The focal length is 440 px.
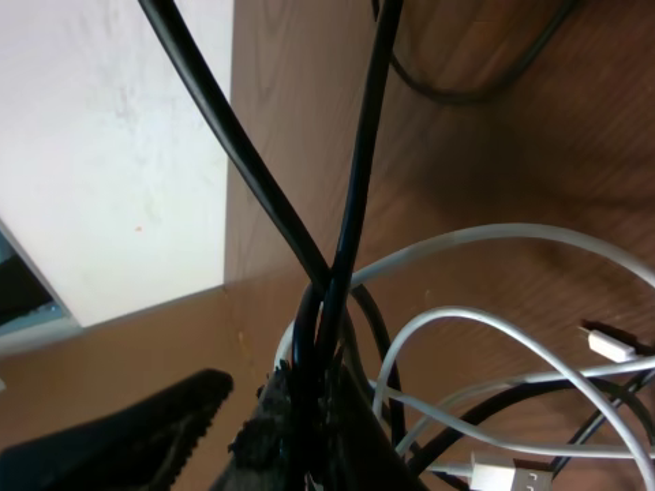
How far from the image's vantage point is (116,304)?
38.50 inches

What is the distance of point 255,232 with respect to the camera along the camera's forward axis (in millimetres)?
689

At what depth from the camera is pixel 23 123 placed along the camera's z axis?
1.665ft

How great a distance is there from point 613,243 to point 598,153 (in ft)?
0.120

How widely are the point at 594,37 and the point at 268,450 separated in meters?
0.183

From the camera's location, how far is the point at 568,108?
7.26 inches

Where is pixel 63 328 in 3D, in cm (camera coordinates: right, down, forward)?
(-60.9, 19.0, 97.6)

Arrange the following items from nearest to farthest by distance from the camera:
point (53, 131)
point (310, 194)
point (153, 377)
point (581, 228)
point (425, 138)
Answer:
point (581, 228) < point (425, 138) < point (310, 194) < point (53, 131) < point (153, 377)

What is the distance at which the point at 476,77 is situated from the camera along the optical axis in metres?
0.222

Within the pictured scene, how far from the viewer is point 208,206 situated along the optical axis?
81.1 cm

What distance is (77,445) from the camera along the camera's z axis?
0.462ft

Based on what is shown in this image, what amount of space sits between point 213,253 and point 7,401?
0.534 meters

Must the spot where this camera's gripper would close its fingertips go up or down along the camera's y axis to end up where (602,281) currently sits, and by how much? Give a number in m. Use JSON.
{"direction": "up", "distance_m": 0.019}

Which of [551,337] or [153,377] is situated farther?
[153,377]

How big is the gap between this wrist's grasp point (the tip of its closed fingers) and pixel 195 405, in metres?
0.078

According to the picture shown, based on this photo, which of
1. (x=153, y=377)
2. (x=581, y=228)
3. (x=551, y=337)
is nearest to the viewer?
(x=581, y=228)

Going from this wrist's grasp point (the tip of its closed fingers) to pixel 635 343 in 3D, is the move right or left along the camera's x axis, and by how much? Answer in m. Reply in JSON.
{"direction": "right", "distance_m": 0.131}

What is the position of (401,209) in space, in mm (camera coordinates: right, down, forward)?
(51, -25, 312)

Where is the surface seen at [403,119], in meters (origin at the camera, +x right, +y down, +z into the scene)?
(0.047, -0.080, 0.283)

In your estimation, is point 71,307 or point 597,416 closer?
point 597,416

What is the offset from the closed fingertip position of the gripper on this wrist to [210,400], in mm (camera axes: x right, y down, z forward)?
(-36, 22, 64)

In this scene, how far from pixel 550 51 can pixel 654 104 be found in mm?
46

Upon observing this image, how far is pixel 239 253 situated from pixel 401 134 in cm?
59.4

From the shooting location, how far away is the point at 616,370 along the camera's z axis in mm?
192

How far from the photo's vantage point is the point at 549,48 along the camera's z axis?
0.605ft
